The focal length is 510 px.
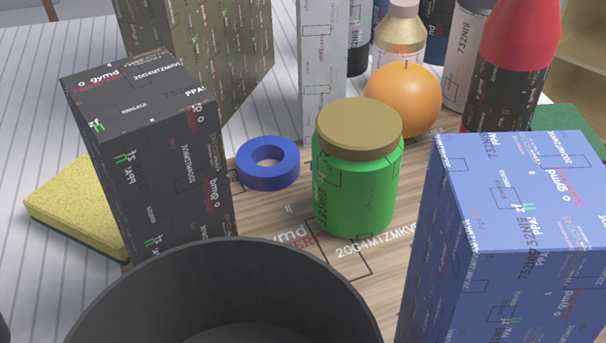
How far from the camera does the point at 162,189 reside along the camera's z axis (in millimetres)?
288

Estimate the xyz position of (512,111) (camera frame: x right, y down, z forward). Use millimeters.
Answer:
(179, -52, 442)

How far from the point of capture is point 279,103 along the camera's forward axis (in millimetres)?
588

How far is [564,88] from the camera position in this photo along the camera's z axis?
5.030 feet

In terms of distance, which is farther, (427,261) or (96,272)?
(96,272)

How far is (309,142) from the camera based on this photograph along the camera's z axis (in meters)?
0.52

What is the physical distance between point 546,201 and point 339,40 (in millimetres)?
282

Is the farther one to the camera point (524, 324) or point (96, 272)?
point (96, 272)

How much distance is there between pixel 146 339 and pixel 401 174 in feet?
0.90

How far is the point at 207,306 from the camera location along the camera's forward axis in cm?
35.7

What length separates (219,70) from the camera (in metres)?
0.52

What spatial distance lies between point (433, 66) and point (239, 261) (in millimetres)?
417

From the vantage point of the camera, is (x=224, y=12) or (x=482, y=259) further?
(x=224, y=12)

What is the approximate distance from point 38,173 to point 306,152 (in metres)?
0.27

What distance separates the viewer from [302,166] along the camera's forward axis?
50.8 cm

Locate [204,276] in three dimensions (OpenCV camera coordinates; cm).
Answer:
(-6.5, 6.9, 33.6)

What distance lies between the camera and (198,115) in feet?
0.90
